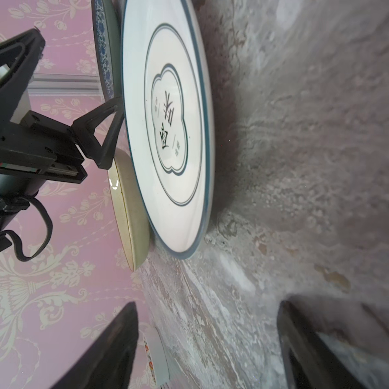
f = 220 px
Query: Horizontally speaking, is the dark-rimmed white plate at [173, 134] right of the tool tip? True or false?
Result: False.
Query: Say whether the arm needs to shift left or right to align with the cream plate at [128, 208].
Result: Left.
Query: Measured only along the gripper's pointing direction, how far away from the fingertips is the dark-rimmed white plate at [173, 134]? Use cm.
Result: 9.9 centimeters.
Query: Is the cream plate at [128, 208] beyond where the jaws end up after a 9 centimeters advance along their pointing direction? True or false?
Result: True.
